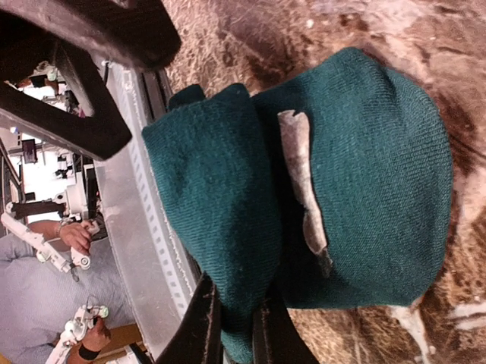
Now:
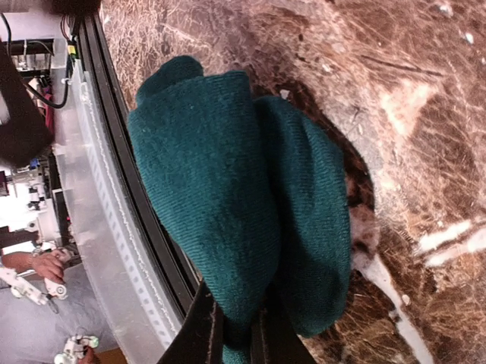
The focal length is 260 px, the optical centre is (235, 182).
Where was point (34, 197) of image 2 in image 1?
[62, 166]
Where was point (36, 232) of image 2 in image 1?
[64, 204]
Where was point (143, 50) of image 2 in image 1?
[200, 54]
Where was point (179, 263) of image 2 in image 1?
hidden
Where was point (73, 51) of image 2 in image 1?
hidden
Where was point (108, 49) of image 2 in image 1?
hidden
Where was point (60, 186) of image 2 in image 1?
[92, 162]
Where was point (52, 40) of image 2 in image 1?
hidden
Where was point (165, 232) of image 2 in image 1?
hidden
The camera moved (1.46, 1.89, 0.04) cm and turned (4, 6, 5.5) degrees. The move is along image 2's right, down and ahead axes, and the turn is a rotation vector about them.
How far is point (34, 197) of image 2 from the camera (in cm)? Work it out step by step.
In image 1: (62, 166)
Lens distortion: too large to triangulate
Depth ≈ 281.8 cm
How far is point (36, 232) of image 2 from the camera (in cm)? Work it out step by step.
In image 1: (64, 204)
Lens distortion: too large to triangulate
Depth ≈ 73.5 cm
